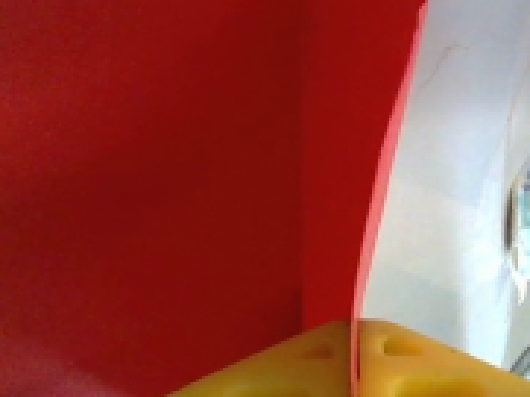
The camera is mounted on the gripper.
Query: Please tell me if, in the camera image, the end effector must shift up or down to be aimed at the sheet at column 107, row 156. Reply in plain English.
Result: The gripper, to aim squarely at the sheet at column 107, row 156, must move in the image up.
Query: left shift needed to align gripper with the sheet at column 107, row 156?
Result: yes
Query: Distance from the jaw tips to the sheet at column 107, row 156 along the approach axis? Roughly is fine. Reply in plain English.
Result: The sheet at column 107, row 156 lies ahead of the gripper tips, along the gripper axis, by 2 centimetres.
